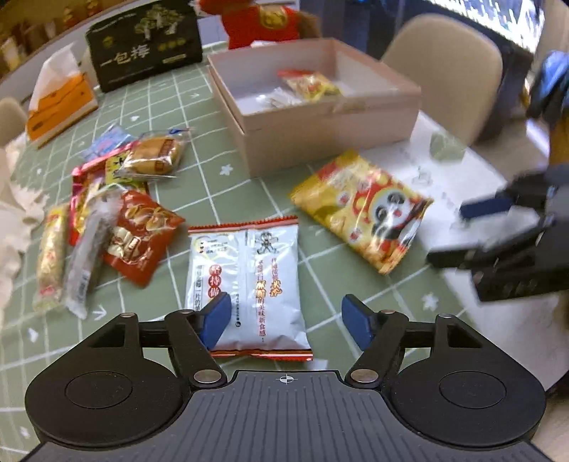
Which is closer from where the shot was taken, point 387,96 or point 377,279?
point 377,279

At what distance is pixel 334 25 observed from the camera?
2144 millimetres

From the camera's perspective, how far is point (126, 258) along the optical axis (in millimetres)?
188

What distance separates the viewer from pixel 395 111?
9.29 inches

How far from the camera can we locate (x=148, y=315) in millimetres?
175

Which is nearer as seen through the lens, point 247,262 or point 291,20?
point 247,262

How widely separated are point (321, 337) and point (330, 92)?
0.30 m

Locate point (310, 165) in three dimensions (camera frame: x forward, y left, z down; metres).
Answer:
(0.252, -0.025, -0.067)

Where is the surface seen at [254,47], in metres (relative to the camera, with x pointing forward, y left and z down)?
(0.296, 0.042, -0.256)

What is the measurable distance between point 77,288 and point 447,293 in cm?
30.6

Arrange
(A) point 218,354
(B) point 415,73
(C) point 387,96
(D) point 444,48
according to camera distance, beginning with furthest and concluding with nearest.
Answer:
(B) point 415,73 → (D) point 444,48 → (C) point 387,96 → (A) point 218,354

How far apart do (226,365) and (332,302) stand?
83 millimetres

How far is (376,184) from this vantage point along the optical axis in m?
0.20

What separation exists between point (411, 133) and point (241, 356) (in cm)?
28.9

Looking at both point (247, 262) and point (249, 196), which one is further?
point (249, 196)

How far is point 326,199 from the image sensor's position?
0.679 ft

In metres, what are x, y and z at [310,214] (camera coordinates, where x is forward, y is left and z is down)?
(0.211, -0.020, -0.016)

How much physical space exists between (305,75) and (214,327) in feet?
1.16

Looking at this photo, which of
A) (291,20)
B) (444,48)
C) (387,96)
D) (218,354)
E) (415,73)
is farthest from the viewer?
(415,73)

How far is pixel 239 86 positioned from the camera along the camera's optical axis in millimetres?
339

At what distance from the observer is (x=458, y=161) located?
0.24m

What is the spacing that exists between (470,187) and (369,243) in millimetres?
157

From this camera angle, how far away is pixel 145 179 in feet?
0.79
